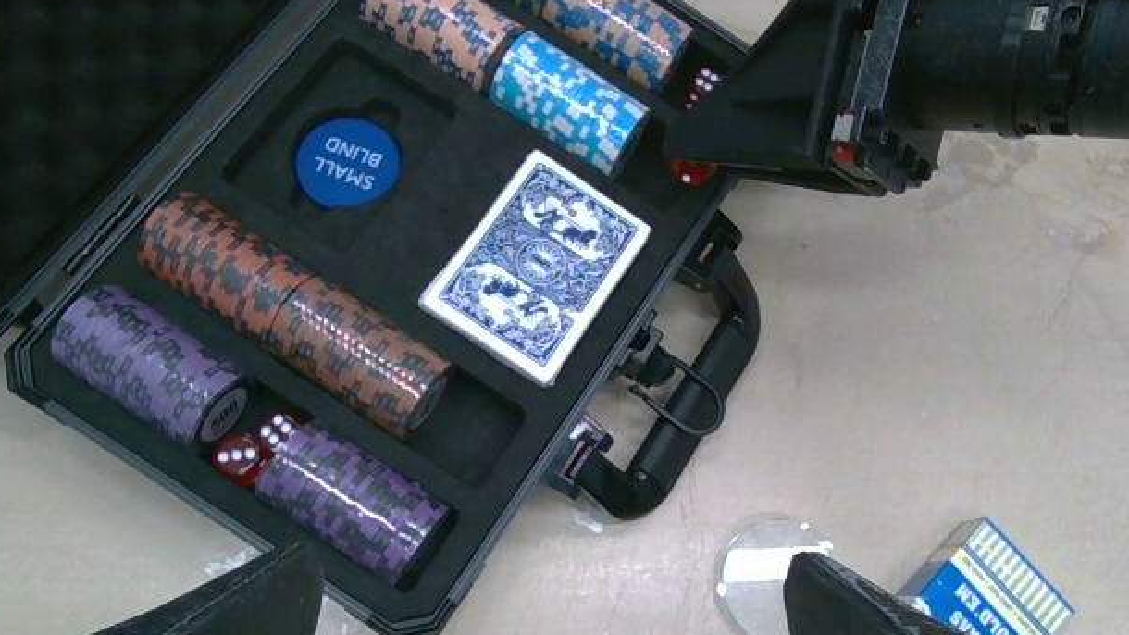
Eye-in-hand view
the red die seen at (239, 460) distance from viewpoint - 12.9 in
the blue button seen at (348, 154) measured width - 1.9 in
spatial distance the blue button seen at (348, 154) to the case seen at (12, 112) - 5.2 in
